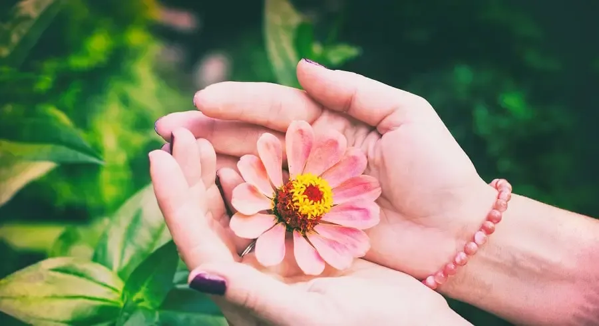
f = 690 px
Input: Tell me the distance from the camera to the beaded bracelet at [476, 237]. Measure in metres.
Output: 0.310
